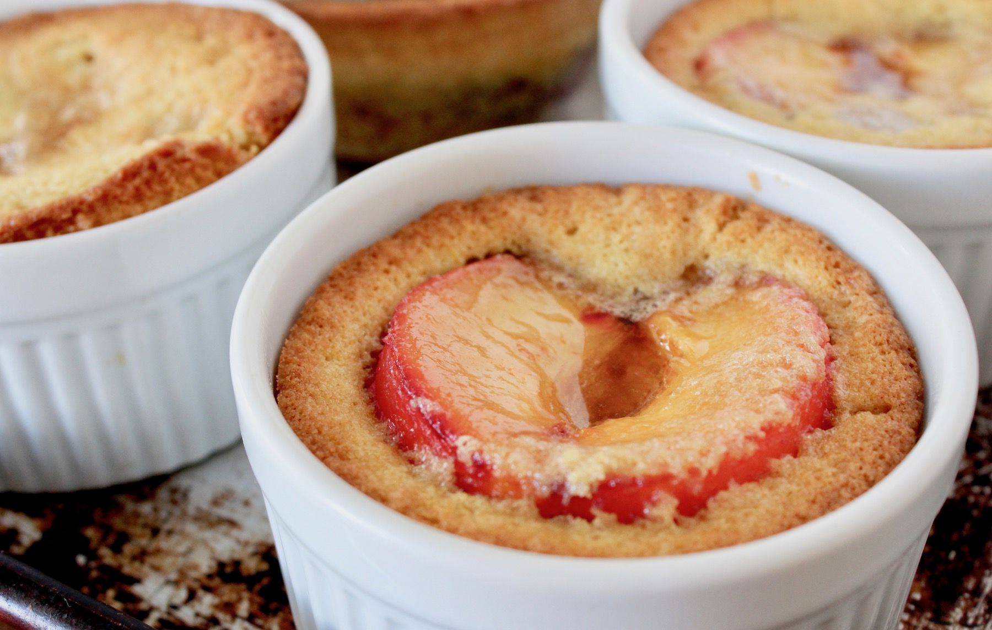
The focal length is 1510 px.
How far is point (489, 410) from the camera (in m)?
0.195
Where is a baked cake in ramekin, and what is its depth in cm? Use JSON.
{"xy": [653, 328], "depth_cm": 21.8}
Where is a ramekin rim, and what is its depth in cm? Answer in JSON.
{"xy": [546, 561], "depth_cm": 16.8}
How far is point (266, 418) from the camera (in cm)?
18.7
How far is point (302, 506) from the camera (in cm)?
18.1
